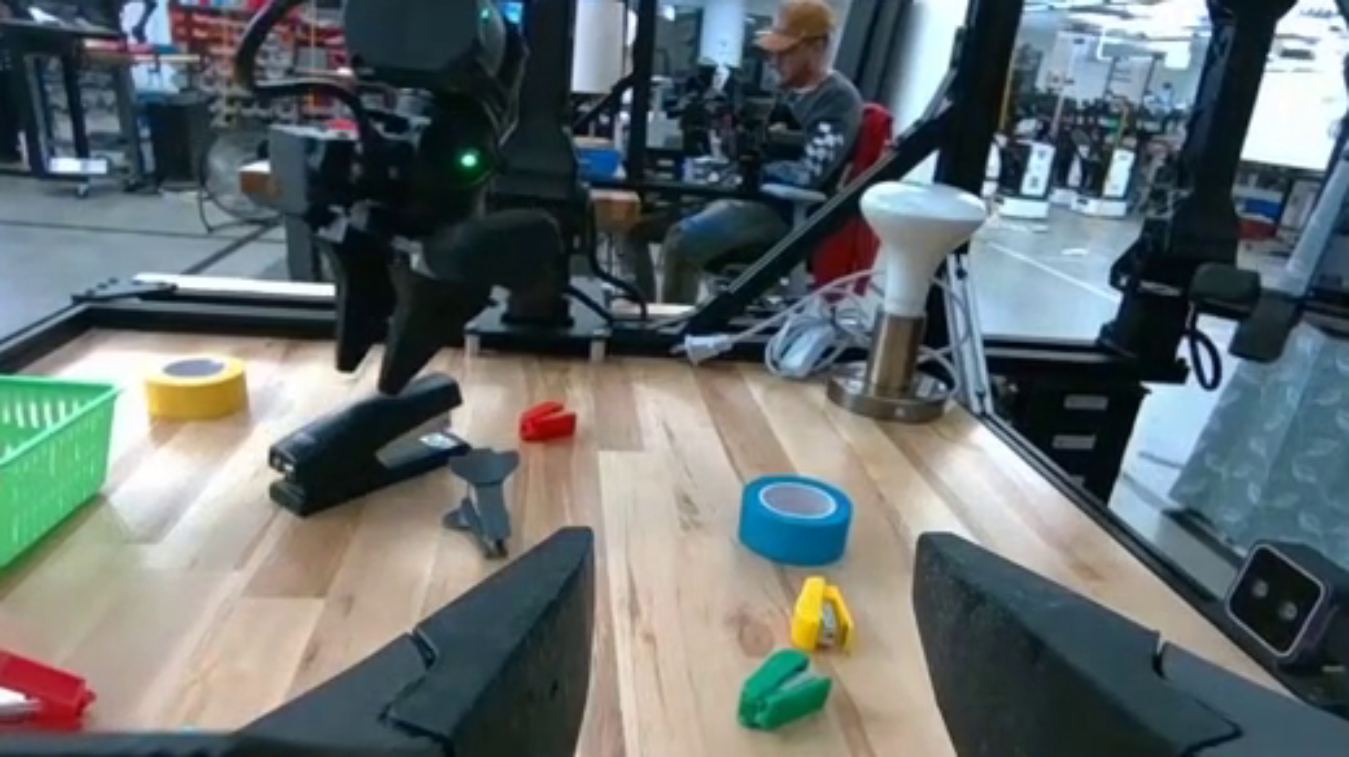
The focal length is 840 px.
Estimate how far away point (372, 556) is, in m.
0.422
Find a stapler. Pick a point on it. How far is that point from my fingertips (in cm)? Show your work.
Where the fingertips would meet: pixel (762, 588), depth: about 11.0 cm
Stapler: pixel (367, 444), depth: about 47.1 cm
Forward = object depth - fingertip depth = 47.1 - 11.0 = 36.1 cm
Right of the fingertips: about -18.8 cm
Down from the fingertips: about -1.7 cm
Distance = sqrt(forward^2 + right^2 + down^2) = sqrt(36.1^2 + (-18.8)^2 + (-1.7)^2) = 40.7 cm
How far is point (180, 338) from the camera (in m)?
0.692
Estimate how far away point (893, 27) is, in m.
3.035
